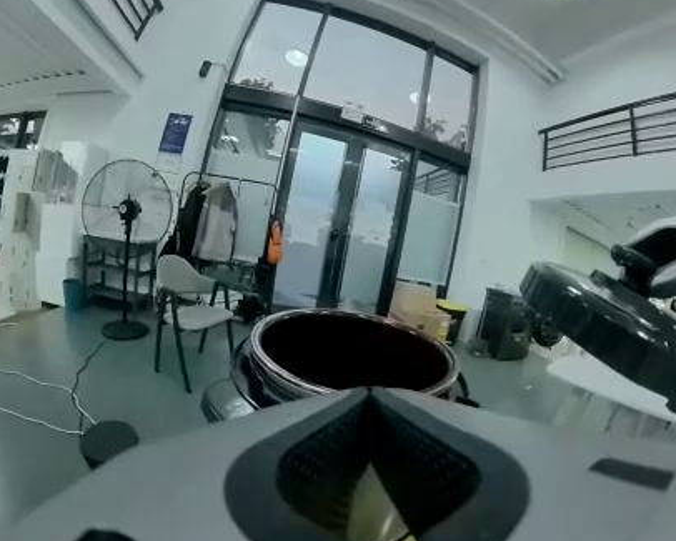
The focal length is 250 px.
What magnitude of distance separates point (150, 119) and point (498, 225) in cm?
481.2

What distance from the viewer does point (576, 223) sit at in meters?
3.68

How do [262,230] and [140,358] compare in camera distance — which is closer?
[140,358]

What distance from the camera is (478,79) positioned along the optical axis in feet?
10.56

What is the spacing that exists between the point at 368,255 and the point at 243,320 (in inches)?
68.28

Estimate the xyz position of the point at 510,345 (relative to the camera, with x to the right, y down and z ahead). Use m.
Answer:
(2.165, 0.976, 2.694)

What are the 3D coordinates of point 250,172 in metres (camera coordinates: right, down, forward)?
(-1.066, -1.171, 2.870)

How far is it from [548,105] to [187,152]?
5.72 metres

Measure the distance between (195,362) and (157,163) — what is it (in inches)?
83.64

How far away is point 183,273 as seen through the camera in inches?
66.52

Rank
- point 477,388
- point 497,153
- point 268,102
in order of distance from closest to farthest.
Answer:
point 477,388
point 268,102
point 497,153

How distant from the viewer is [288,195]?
3.01 m

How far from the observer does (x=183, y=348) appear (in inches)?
75.88

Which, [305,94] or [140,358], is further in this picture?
[305,94]

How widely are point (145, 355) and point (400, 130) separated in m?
3.70

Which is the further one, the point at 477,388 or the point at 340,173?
the point at 340,173

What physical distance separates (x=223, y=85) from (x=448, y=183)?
3353 millimetres

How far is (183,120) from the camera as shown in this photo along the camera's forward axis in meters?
2.35

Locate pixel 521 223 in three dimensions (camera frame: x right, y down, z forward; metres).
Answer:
(2.991, -0.767, 3.440)

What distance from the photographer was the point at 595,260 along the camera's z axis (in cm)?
400.7

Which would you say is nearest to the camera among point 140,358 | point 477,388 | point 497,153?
point 140,358

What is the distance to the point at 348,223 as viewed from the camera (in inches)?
125.86

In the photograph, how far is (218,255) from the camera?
2.55 metres
